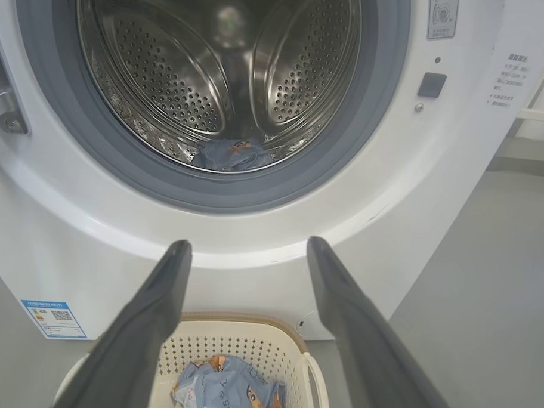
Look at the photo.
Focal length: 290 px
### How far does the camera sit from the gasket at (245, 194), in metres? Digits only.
0.330

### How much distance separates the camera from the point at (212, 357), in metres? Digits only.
0.442

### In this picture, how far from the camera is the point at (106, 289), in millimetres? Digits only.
372

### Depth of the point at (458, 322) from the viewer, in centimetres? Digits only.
59.5

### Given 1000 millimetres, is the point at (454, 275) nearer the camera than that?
yes

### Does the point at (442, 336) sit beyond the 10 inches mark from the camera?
yes

